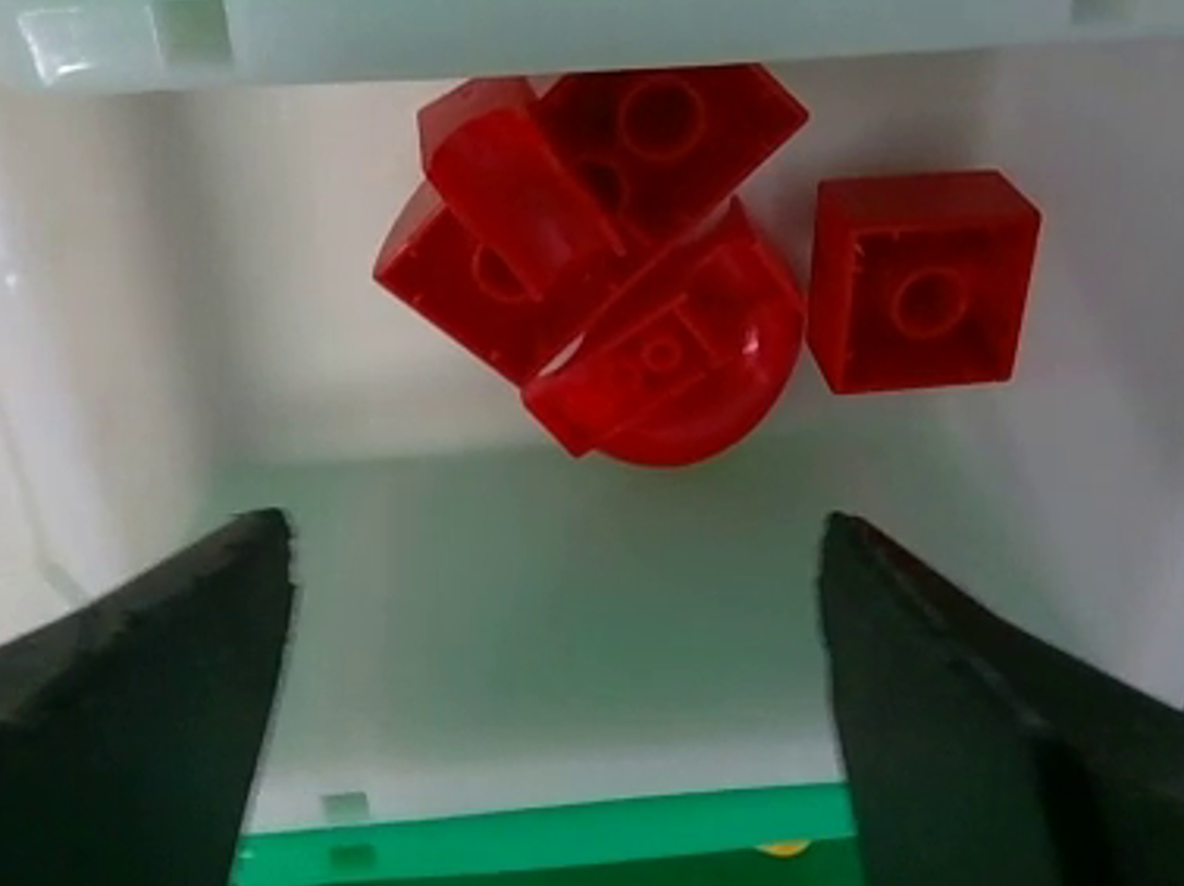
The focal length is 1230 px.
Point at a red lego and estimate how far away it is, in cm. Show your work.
Position in the image: (922, 255)
Edges: (809, 289), (1028, 274)
Apparent size = sqrt((1028 - 809)^2 + (289 - 274)^2) = 220 px
Real size ≈ 3.5 cm
Distance = focal length * real size / apparent size = 1230 * 3.5 / 220 = 19.6 cm
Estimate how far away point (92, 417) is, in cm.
18.0
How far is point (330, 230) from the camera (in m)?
0.210
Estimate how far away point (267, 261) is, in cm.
21.1
